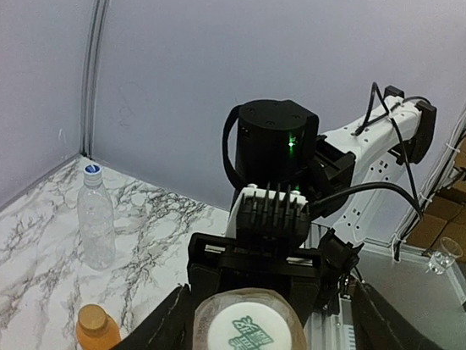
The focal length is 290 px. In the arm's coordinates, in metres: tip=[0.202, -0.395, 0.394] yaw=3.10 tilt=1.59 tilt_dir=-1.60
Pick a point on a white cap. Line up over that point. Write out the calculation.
White cap: at (249, 324)
Going straight down, the gripper lands at: (273, 300)
Error right in the picture ≈ -0.008 m
Error up in the picture ≈ -0.011 m
Picture right, in the arm's axes = (cos(yaw), sin(yaw)) = (cos(3.10), sin(3.10)) = (-0.999, 0.042)
Picture up, in the arm's axes = (-sin(yaw), cos(yaw)) = (-0.042, -0.999)
Move = error right × picture right + error up × picture up = -0.008 × (-0.999, 0.042) + (-0.011) × (-0.042, -0.999) = (0.008, 0.011) m
Target = tip + move = (0.202, -0.395) + (0.008, 0.011) = (0.210, -0.384) m
Length of the move = √(0.008² + 0.011²) = 0.014 m
Lined up to begin with (within 0.02 m)? 0.014 < 0.02, so yes
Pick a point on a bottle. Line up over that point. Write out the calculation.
Bottle: at (95, 208)
Going straight down, the gripper lands at: (273, 300)
Error right in the picture ≈ -0.228 m
Error up in the picture ≈ 0.260 m
Picture right, in the arm's axes = (cos(yaw), sin(yaw)) = (cos(3.10), sin(3.10)) = (-0.999, 0.042)
Picture up, in the arm's axes = (-sin(yaw), cos(yaw)) = (-0.042, -0.999)
Move = error right × picture right + error up × picture up = -0.228 × (-0.999, 0.042) + 0.260 × (-0.042, -0.999) = (0.217, -0.269) m
Target = tip + move = (0.202, -0.395) + (0.217, -0.269) = (0.419, -0.664) m
Length of the move = √(0.217² + (-0.269)²) = 0.346 m
Lined up to begin with (within 0.02 m)? 0.346 ≥ 0.02, so no
